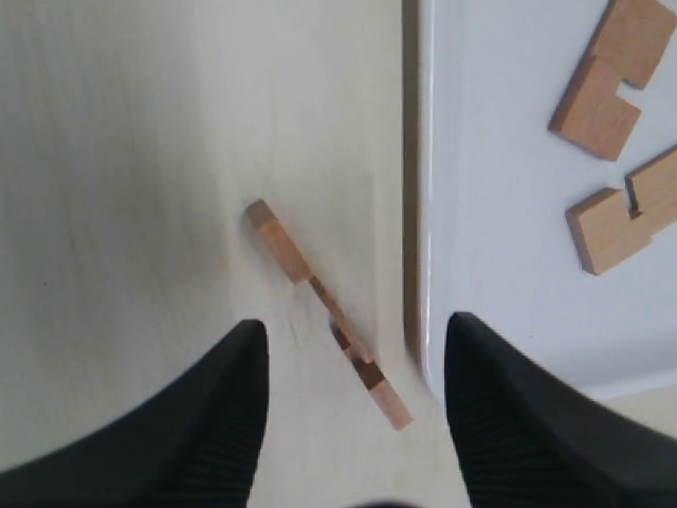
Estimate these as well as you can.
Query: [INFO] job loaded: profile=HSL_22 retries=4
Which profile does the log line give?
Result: HSL_22
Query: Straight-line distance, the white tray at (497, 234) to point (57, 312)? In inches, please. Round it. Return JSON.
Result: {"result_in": 5}
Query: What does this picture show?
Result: A gripper's dark fingers are above a pale surface with a notched brown piece on it, next to a white tray holding similar pieces.
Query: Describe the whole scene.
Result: Two dark gripper fingers reach in from the bottom of the view over a pale surface. A narrow brown wooden piece with a notched middle lies near the centre. To the right, a white tray holds more notched brown pieces.
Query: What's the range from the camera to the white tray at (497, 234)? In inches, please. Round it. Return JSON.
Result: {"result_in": 7}
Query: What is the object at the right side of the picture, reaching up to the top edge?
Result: It is a white tray with a raised rim.
